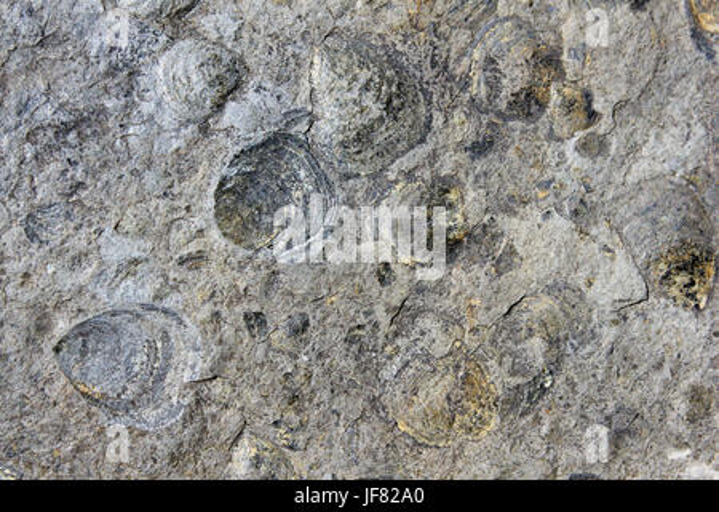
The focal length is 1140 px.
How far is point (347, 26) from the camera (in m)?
0.24
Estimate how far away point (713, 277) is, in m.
0.24
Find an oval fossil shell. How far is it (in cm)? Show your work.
Location: (131, 364)
Opposite edges: (55, 351), (195, 375)
Apparent size = √((195 − 55)² + (375 − 351)²) = 142 px
Real size ≈ 3.0 cm
Distance from the camera = focal length × real size ÷ apparent size = 1140 × 3.0 ÷ 142 = 24.1 cm
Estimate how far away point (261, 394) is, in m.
0.25
